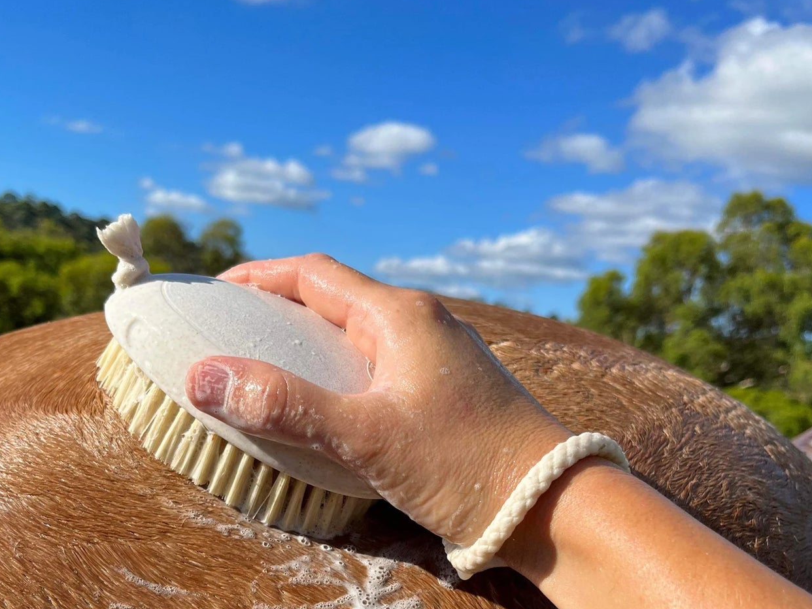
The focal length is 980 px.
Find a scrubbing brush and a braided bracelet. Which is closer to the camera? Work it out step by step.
Scrubbing brush: pixel (199, 436), depth ≈ 35.9 cm
Braided bracelet: pixel (528, 498), depth ≈ 30.8 cm
Compare the depths: 30.8 < 35.9
Closer to the camera: braided bracelet
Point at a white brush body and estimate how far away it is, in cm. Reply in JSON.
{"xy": [236, 330], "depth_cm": 34.8}
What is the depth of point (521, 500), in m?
0.309
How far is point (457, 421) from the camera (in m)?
0.320
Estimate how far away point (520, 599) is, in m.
0.362
